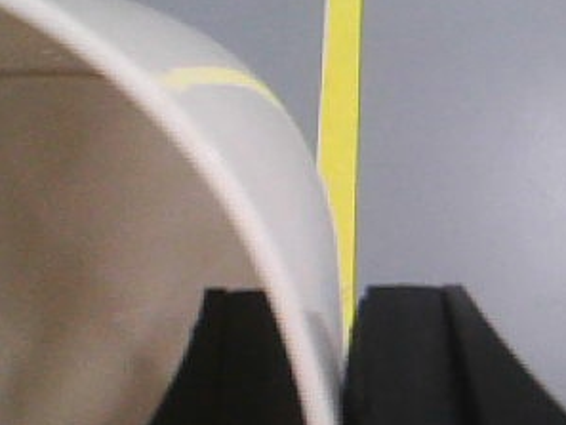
What depth does the camera see the spot at pixel 159,330 at?
A. 0.4 m
B. 0.2 m
C. 0.7 m

B.

How much extra distance from the camera does the spot at pixel 448,71 have compared with the spot at pixel 494,307?
A. 0.2 m
B. 0.1 m

A.

Need the closer of the spot at pixel 370,132 and the spot at pixel 401,326 to the camera.
A. the spot at pixel 401,326
B. the spot at pixel 370,132

A.

Find the distance between the spot at pixel 477,195 and the camera.
A. 2.3 m
B. 0.6 m
C. 1.2 m
D. 0.3 m

C.

What's the depth of the spot at pixel 382,107 in this frame?
A. 1.3 m
B. 2.4 m

A.

how far away is the spot at pixel 477,195 from the spot at pixel 401,326
A. 1.7 m
B. 0.7 m
C. 1.1 m

C.

